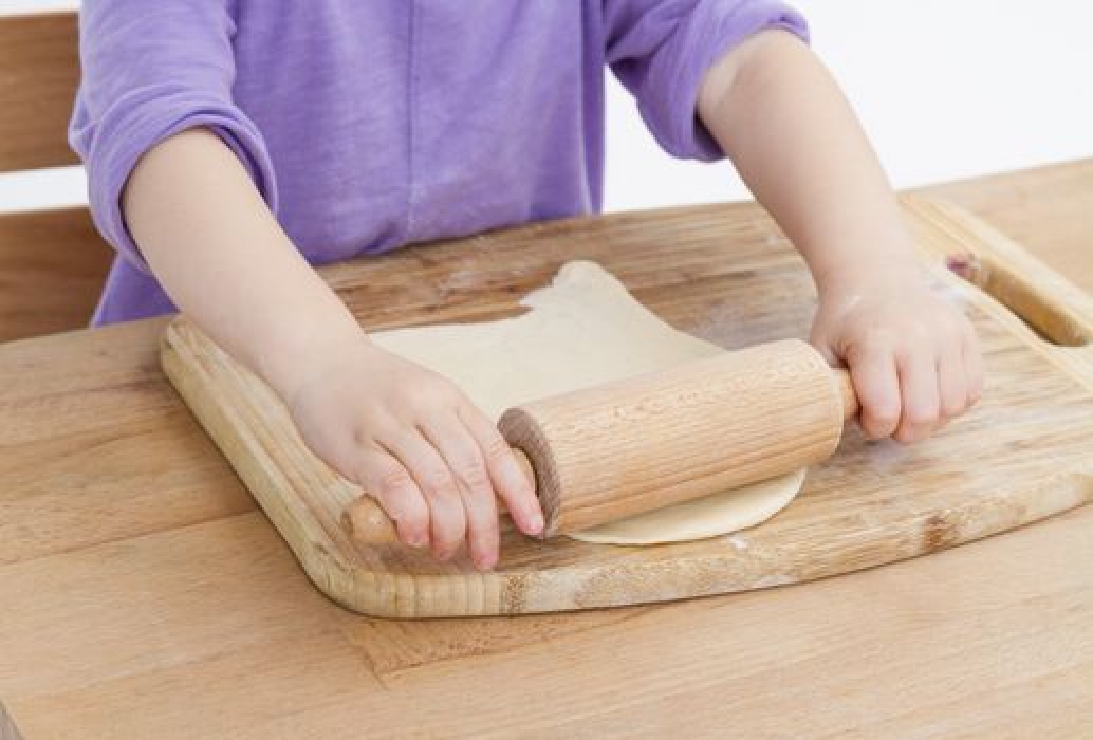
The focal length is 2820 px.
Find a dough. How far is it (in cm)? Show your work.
Pixel: (576, 360)
Endpoints: (394, 330), (774, 512)
Size in the image = sqrt((774 - 394)^2 + (512 - 330)^2) = 421 px
Real size ≈ 17.0 cm
Distance from the camera = focal length * real size / size in the image = 2820 * 17.0 / 421 = 113.9 cm
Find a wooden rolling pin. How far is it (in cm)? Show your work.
Pixel: (669, 438)
Endpoints: (343, 519), (850, 387)
Size in the image = sqrt((850 - 343)^2 + (519 - 387)^2) = 524 px
Real size ≈ 18.9 cm
Distance from the camera = focal length * real size / size in the image = 2820 * 18.9 / 524 = 101.7 cm
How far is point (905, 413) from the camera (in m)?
1.070
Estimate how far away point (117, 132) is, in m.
1.111
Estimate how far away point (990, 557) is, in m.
1.039
